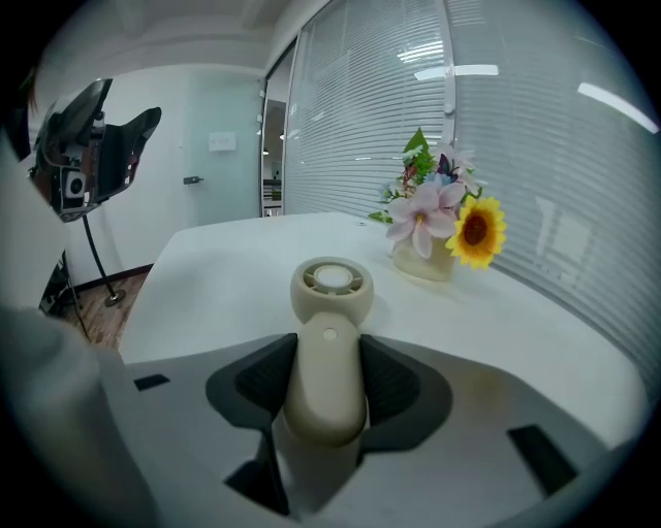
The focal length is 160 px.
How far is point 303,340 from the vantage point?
94 millimetres

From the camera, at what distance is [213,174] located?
4.339ft

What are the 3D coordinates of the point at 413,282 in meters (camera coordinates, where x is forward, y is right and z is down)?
(0.206, 0.116, 0.030)

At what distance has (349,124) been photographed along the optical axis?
0.53 metres

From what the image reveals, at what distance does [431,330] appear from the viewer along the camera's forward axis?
0.13m

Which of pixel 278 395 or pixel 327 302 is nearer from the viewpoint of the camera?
pixel 278 395

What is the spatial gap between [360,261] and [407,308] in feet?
0.37

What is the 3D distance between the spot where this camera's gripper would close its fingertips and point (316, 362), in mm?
26

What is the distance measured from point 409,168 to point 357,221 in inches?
13.05

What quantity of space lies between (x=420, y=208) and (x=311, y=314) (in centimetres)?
15.0

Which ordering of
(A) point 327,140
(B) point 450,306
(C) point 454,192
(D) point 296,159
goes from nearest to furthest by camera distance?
(C) point 454,192
(B) point 450,306
(A) point 327,140
(D) point 296,159

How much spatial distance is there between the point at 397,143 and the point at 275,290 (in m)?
0.56

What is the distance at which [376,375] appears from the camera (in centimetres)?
7.5

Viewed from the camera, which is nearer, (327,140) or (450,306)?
(450,306)

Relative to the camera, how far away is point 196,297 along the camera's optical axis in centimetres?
13.9

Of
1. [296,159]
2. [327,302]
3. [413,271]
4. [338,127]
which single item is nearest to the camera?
[327,302]

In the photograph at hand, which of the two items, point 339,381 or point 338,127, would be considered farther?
point 338,127

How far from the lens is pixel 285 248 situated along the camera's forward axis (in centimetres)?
27.7

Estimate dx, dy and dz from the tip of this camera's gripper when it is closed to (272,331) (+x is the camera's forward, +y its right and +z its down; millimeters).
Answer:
(13, -43, 7)

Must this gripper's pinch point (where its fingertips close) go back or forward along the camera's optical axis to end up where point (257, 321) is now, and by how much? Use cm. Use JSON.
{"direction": "forward", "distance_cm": 2.1}

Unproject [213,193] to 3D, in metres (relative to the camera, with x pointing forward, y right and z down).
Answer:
(1.403, -1.319, -0.755)

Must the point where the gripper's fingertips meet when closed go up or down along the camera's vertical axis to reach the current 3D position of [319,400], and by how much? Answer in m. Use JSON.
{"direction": "down", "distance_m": 0.019}

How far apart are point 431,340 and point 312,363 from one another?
4.32 inches

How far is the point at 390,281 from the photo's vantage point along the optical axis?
205 mm

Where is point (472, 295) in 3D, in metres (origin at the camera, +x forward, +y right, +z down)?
(0.181, 0.208, 0.051)

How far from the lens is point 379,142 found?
45.9 centimetres

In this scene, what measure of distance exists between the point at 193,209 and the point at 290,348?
2048 millimetres
